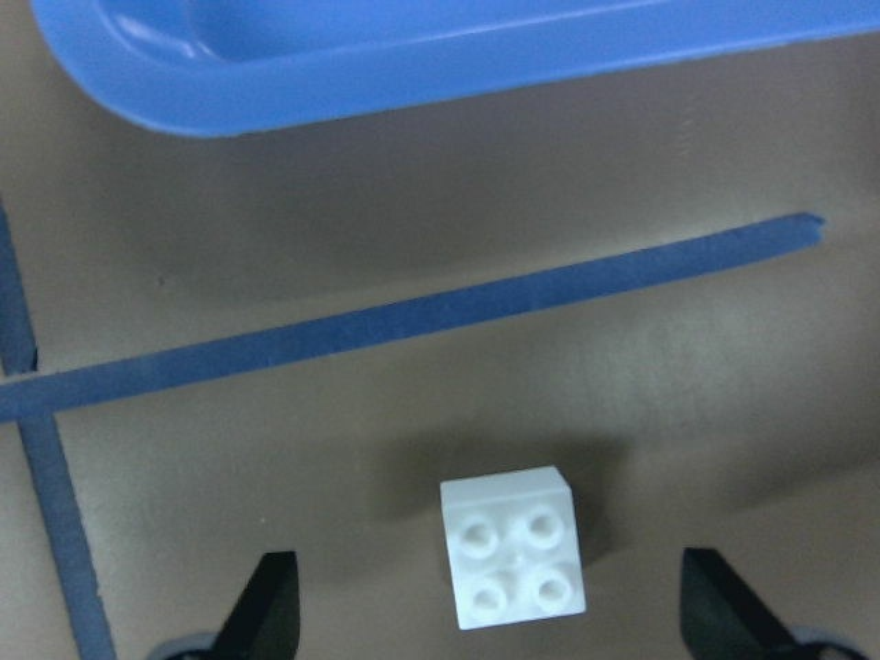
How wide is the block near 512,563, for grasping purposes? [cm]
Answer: ~3.2 cm.
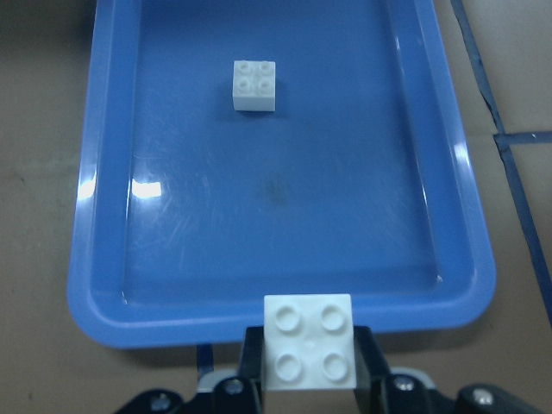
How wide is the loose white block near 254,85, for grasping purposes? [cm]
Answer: ~3.1 cm.
